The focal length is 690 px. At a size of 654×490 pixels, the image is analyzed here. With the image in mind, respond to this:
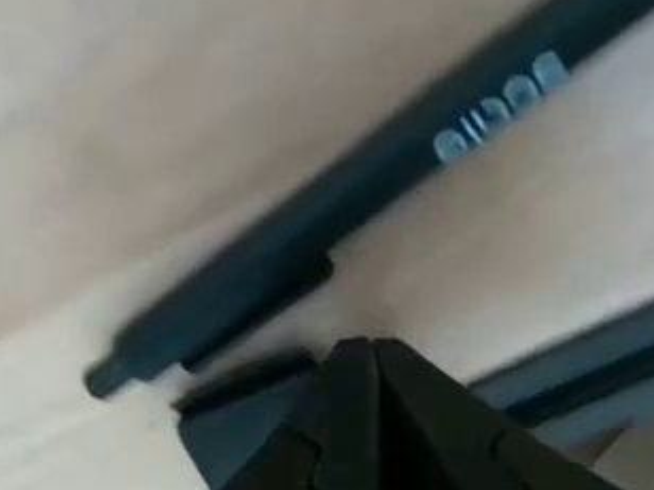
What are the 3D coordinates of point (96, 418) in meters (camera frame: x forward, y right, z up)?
(0.125, -0.043, -0.032)

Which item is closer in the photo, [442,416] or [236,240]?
[442,416]

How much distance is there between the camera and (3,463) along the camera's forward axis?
132 mm

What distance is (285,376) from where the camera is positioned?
0.114 metres

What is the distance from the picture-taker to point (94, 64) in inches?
3.90

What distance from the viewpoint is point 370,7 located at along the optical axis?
3.64 inches

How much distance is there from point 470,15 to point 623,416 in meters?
0.068

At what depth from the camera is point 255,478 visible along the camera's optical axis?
2.50 inches

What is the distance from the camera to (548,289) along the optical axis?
4.17 inches

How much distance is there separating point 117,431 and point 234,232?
0.048 meters

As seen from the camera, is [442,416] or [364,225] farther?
[364,225]

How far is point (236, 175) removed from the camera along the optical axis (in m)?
0.104

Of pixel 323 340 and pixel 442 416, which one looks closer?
pixel 442 416

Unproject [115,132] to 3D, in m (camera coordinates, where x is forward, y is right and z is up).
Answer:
(0.103, -0.032, 0.017)

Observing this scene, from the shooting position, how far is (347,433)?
7.3cm

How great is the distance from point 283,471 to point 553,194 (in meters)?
0.059

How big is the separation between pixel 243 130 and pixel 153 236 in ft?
0.078

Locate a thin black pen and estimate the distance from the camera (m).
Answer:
(470, 128), 0.094 m
